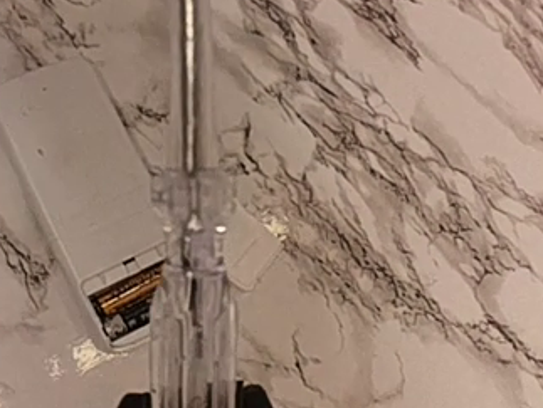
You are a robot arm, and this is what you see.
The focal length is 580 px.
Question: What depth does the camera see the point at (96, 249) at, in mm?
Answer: 235 millimeters.

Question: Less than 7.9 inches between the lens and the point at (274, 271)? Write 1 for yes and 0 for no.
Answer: 0

